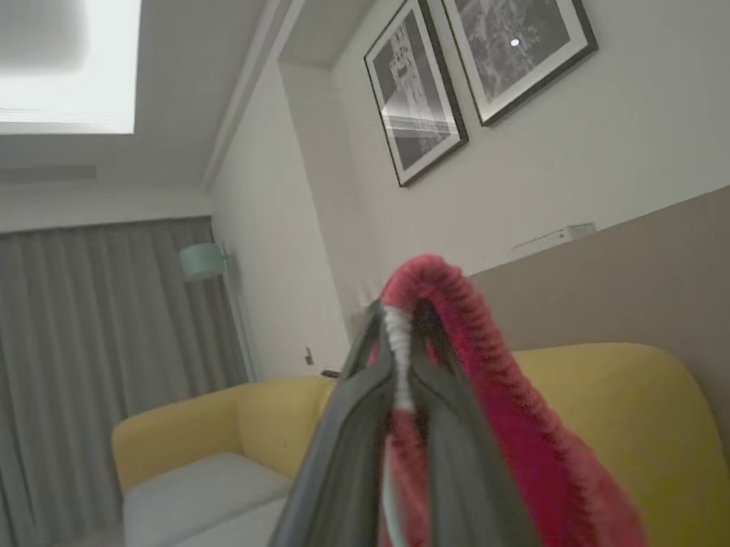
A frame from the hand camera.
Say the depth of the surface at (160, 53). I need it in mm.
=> 2210 millimetres
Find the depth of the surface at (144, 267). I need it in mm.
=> 3443 millimetres
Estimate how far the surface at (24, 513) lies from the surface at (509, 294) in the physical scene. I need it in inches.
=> 129.9 inches
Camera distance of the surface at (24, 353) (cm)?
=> 294.5 centimetres
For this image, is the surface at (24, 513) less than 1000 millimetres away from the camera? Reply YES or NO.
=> NO
